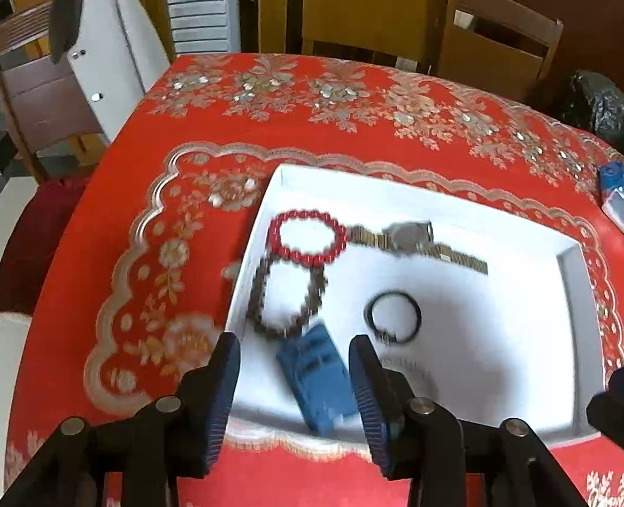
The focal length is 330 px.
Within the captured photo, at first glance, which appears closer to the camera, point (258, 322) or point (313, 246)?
point (258, 322)

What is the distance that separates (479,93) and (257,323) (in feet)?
1.73

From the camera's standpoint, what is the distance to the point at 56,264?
240 mm

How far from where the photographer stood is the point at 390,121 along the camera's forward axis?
1.246 feet

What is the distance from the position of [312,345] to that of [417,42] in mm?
875

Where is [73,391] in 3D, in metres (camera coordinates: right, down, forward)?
(-0.183, 0.106, 0.189)

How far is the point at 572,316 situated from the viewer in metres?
0.27

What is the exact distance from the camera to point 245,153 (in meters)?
0.33

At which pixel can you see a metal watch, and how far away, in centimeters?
(412, 240), 27.9 centimeters

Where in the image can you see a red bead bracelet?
[306, 238]

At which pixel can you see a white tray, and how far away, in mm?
[575, 291], 270 mm

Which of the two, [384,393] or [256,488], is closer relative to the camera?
[384,393]

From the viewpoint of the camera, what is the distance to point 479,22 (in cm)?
68.4

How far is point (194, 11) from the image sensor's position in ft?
2.39

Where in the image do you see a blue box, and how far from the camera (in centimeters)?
[318,384], 17.3 centimeters

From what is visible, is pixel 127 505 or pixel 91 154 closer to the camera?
pixel 127 505

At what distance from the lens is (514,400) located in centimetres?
21.9

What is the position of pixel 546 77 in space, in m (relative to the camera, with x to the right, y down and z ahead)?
(0.703, -0.527, 0.690)

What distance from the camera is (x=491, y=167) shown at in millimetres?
363

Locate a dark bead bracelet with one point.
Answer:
(286,299)

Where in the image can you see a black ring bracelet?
[393,316]

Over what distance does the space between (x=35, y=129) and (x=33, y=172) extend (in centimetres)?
13.6

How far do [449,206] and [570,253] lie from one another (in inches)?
6.66
